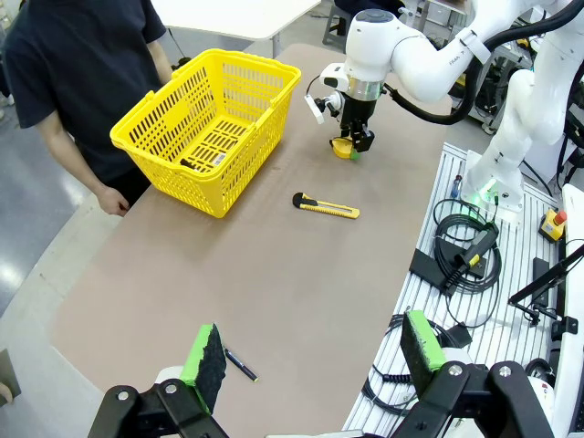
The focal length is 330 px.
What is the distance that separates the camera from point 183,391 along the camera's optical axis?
0.297 ft

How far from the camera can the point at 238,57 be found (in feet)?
2.265

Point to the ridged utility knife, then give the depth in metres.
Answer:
(326,207), 0.694 metres

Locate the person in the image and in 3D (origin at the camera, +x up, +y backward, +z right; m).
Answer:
(77, 73), at (0.339, -0.588, -0.486)

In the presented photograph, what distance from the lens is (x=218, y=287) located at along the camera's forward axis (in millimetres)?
605

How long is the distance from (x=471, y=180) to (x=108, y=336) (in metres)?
1.046

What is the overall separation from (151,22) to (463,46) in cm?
76.8

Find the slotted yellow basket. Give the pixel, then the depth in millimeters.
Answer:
(205, 127), 802 millimeters

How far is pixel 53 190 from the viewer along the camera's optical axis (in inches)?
70.60

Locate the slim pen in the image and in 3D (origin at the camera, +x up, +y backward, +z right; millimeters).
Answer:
(240, 363), at (-241, -526, -86)

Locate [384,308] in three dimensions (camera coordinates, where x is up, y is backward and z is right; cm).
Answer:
(-16.3, -59.3, 17.7)

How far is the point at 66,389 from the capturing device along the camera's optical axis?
3.906ft

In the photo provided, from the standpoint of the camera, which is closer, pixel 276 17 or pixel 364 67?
pixel 364 67

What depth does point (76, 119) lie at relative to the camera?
672 mm

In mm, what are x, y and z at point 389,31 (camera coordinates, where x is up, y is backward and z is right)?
(334, -495, 172)

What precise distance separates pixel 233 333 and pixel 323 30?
10.397 ft

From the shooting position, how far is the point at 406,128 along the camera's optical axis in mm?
853

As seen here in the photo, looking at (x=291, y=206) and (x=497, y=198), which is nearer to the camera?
(x=291, y=206)

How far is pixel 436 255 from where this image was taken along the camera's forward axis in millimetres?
800

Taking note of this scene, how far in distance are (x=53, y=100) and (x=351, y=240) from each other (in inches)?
30.42
